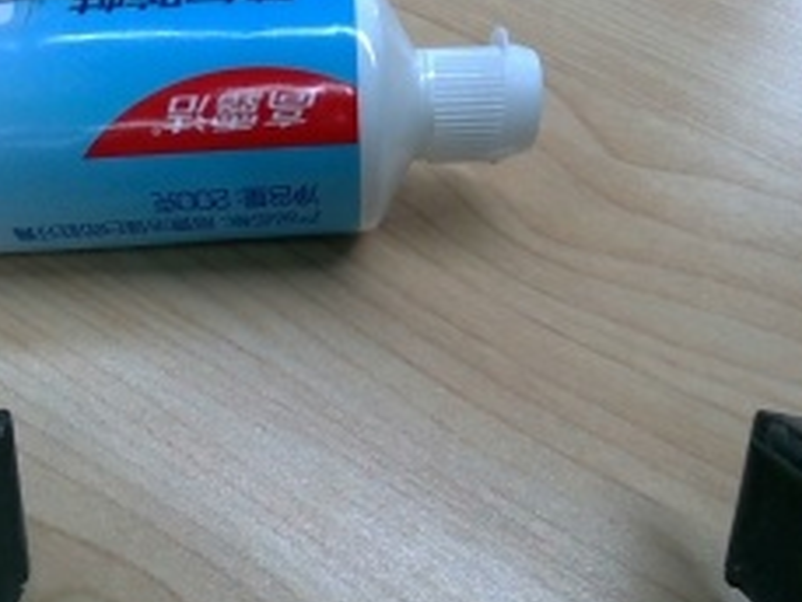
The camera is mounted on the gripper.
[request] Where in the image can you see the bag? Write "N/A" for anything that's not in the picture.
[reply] N/A
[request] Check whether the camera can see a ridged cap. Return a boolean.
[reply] true
